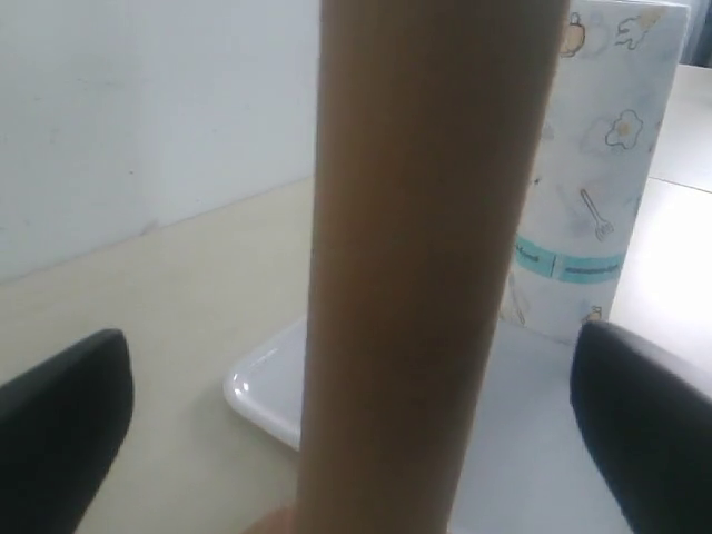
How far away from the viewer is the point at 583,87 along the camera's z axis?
0.349 meters

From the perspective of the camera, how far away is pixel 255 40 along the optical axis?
0.580 meters

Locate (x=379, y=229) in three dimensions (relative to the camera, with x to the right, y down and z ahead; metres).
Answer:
(0.005, -0.003, 0.110)

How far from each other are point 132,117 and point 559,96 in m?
0.367

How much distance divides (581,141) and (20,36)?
0.411 m

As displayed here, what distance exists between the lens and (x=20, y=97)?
1.406 feet

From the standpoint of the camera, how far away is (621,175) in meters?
0.362

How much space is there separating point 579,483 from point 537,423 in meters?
0.045

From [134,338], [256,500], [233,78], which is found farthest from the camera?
[233,78]

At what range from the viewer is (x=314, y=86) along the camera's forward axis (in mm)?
671

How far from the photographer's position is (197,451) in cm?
31.9

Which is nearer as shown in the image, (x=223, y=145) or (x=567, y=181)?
(x=567, y=181)

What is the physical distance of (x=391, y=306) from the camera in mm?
116

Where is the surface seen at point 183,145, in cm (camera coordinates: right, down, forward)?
(-17.3, -9.9, 55.8)

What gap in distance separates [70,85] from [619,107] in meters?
0.415

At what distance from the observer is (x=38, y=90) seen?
1.433 ft

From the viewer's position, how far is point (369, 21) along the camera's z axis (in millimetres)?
96

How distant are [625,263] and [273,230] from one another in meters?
0.359

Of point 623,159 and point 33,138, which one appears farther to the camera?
point 33,138

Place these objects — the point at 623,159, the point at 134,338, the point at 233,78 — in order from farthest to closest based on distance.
the point at 233,78 > the point at 134,338 > the point at 623,159

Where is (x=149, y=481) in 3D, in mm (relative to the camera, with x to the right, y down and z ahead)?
(-111, 129, 300)

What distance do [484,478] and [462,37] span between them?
28.1 centimetres
